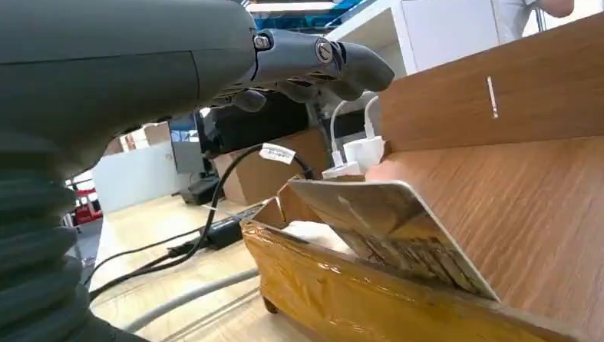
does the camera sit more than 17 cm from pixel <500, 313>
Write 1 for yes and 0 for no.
0
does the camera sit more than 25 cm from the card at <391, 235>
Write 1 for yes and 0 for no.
0
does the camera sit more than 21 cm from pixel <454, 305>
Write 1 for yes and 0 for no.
0
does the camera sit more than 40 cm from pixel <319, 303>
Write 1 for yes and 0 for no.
0
